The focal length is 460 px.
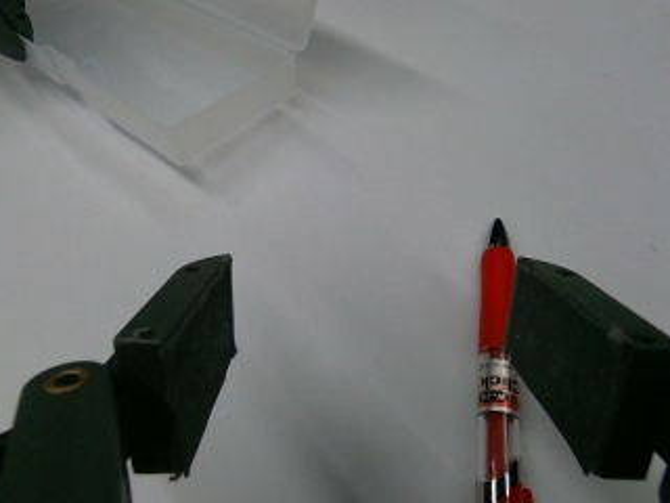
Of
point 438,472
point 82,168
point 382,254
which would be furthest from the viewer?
point 82,168

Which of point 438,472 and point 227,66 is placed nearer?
point 438,472

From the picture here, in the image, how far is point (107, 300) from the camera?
16.2 cm

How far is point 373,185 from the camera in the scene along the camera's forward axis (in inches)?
7.49

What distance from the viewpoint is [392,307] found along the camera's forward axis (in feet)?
0.51

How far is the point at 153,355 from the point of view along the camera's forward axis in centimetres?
6.5

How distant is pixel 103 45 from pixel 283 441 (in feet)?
0.84

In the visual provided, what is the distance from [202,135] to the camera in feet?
0.67

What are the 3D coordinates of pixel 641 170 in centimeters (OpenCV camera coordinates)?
(12.7, -3.3, 18.9)

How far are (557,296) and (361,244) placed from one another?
9.5 centimetres

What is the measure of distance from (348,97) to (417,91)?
0.04 m

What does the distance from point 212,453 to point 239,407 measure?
0.048ft

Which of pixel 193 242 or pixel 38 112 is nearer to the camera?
pixel 193 242

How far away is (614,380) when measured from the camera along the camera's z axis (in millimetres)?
69

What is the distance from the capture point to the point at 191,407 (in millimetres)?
75

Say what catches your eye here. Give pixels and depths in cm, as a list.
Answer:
- red pen (495, 315): 14.6 cm

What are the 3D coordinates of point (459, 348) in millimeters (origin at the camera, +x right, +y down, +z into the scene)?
(40, 31, 146)

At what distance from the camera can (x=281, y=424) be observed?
0.13 metres
